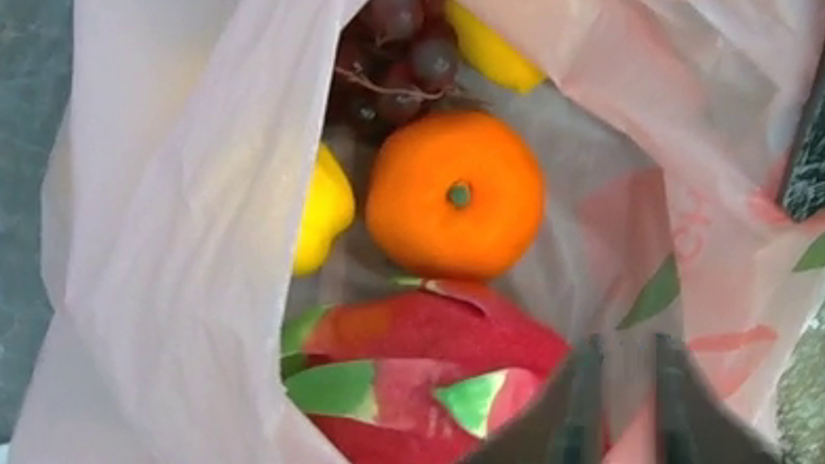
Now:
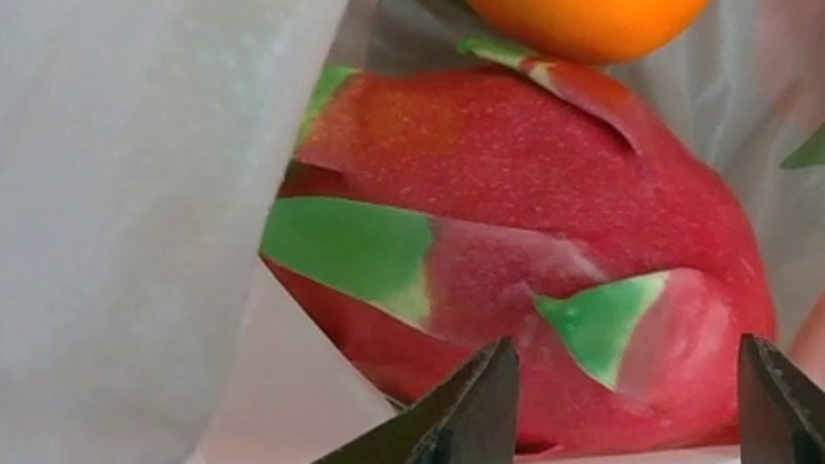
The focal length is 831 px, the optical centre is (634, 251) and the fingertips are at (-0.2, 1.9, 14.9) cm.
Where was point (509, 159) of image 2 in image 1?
[416, 329]
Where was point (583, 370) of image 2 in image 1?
[465, 430]
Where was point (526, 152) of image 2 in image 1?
[425, 324]
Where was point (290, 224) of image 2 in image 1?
[301, 385]
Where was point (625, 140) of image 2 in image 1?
[481, 310]
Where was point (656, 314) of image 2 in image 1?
[503, 394]
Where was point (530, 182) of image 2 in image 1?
[428, 338]
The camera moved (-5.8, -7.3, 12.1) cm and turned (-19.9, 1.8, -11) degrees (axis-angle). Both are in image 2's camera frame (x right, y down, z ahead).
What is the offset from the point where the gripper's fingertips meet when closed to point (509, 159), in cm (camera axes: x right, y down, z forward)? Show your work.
In image 1: (416, 329)
Lens distortion: small
Without the rotation = (416, 329) rotated by (19.9, -1.8, 11) degrees = (396, -12)
Disparity in y = -12 - 159 = -171 px
Pixels from centre = -12 - 251 = -263 px
Depth = (focal length * move down - pixels from centre * move ahead) / disparity = (831 * (-7.3) - (-263) * 12.1) / (-171) = (-6066.3 - (-3182.3)) / (-171) = -2884 / (-171) = 16.9 cm
Right of the camera = (x - centre x) * depth / focal length = (509 - 634) * 16.9 / 831 = -2.5 cm
Down from the camera = (y - centre y) * depth / focal length = (159 - 251) * 16.9 / 831 = -1.9 cm
Offset = (right, down, depth) - fingertips = (-2.5, -1.9, 16.9) - (-0.2, 1.9, 14.9) = (-2.3, -3.8, 2.0) cm
If I closed now, would that point be between the fingertips? no
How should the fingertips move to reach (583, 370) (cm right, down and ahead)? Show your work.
In image 1: (465, 430)
Lens distortion: small
Without the rotation = (465, 430) rotated by (19.9, -1.8, 11) degrees = (436, 102)
Disparity in y = 102 - 370 = -268 px
Pixels from centre = 102 - 251 = -149 px
Depth = (focal length * move down - pixels from centre * move ahead) / disparity = (831 * (-7.3) - (-149) * 12.1) / (-268) = (-6066.3 - (-1802.9)) / (-268) = -4263.4 / (-268) = 15.9 cm
Right of the camera = (x - centre x) * depth / focal length = (583 - 634) * 15.9 / 831 = -1.0 cm
Down from the camera = (y - centre y) * depth / focal length = (370 - 251) * 15.9 / 831 = 2.3 cm
Offset = (right, down, depth) - fingertips = (-1.0, 2.3, 15.9) - (-0.2, 1.9, 14.9) = (-0.8, 0.4, 1.0) cm
If I closed now, would that point be between the fingertips? maybe
